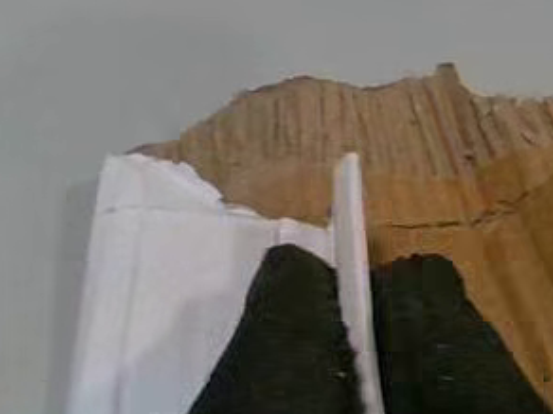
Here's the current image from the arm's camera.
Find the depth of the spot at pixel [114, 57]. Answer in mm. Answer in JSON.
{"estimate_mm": 145}
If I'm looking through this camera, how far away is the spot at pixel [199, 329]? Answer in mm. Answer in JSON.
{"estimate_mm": 104}
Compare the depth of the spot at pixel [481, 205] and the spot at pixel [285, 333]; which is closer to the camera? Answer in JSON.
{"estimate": "spot at pixel [285, 333]"}
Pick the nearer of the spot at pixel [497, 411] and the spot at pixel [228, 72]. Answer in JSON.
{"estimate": "spot at pixel [497, 411]"}
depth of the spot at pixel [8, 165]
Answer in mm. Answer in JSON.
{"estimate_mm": 127}
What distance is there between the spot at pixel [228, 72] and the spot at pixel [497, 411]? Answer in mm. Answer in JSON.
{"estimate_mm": 93}
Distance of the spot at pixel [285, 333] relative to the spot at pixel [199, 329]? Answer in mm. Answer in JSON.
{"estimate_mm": 31}
